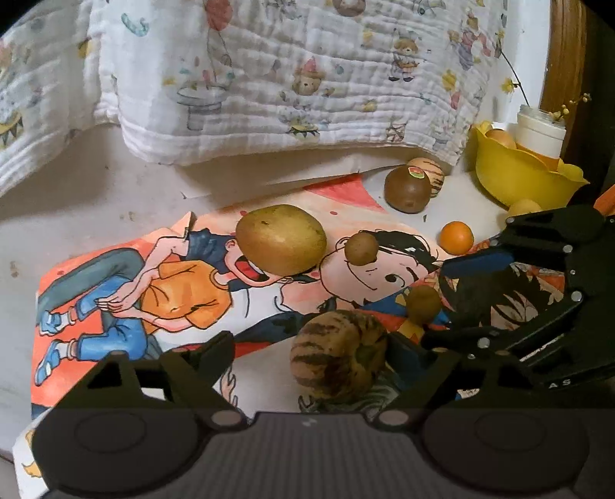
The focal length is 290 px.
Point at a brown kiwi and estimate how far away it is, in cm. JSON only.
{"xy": [361, 247], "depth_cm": 23.1}
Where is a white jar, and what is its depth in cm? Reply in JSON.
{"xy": [539, 136], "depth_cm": 27.0}
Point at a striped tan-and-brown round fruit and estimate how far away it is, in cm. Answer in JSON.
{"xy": [338, 351], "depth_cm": 12.7}
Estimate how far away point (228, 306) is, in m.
0.199
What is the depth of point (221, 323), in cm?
18.7
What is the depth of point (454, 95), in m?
0.279
